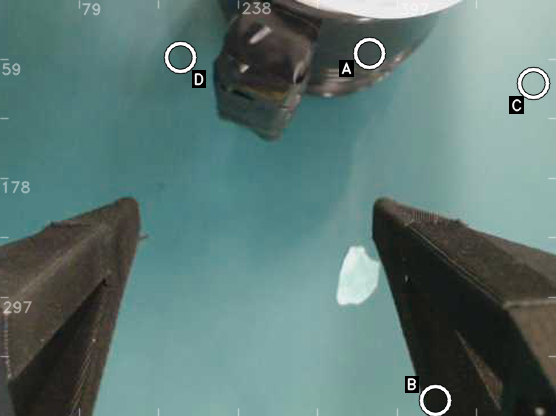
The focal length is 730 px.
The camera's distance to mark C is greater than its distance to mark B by 0.12 m.
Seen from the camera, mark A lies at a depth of 0.20 m.
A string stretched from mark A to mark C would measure 0.08 m.
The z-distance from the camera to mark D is 0.24 m.
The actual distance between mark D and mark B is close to 0.15 m.
